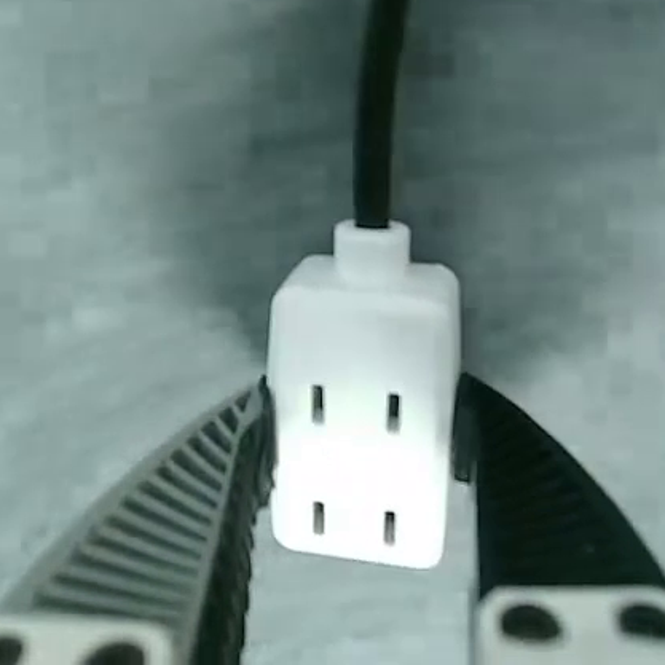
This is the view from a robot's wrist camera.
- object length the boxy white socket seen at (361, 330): 5.8 cm
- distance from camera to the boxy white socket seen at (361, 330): 11.3 cm
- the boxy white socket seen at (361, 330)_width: 3.1 cm
